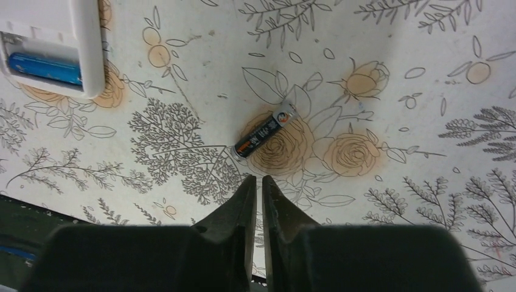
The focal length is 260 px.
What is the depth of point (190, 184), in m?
0.170
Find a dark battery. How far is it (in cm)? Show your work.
Location: (285, 114)
Endpoints: (235, 157), (294, 106)
Size in the image = sqrt((294 - 235)**2 + (157 - 106)**2) = 78 px
Real size ~ 4.4 cm
Distance = focal length * real size / size in the image = 260 * 4.4 / 78 = 14.7 cm
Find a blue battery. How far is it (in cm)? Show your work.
Location: (56, 70)
Endpoints: (43, 77), (48, 58)
Size in the image = sqrt((48 - 43)**2 + (77 - 58)**2) = 20 px
Real size ~ 1.0 cm
Distance = focal length * real size / size in the image = 260 * 1.0 / 20 = 13.0 cm
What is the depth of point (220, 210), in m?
0.095
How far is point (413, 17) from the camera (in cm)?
11.0
